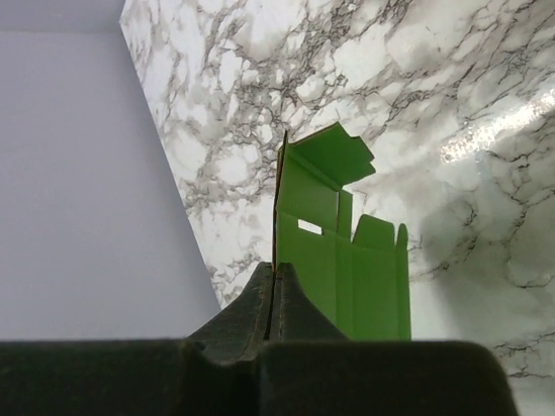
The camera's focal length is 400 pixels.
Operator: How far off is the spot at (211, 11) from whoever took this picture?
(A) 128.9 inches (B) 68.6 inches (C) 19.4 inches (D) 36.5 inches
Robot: C
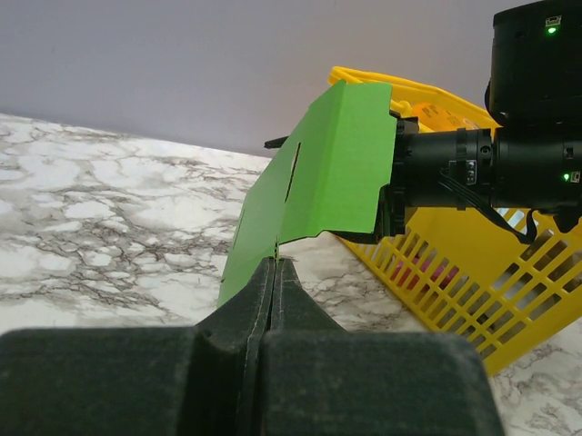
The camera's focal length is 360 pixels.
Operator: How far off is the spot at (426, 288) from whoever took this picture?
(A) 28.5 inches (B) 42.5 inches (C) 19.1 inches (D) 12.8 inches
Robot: C
